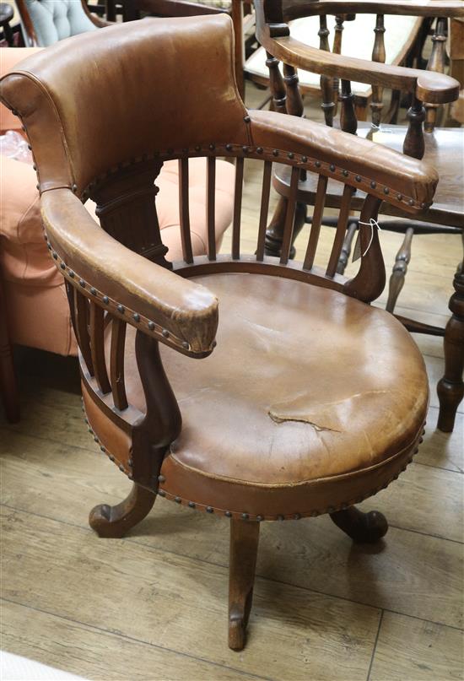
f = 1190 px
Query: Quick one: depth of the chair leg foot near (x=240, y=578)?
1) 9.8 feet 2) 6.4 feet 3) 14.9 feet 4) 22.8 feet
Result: 2
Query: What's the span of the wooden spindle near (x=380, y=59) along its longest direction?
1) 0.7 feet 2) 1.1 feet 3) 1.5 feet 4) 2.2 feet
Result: 1
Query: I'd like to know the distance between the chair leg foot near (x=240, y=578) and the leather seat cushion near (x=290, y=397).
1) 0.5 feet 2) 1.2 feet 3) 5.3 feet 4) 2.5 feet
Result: 2
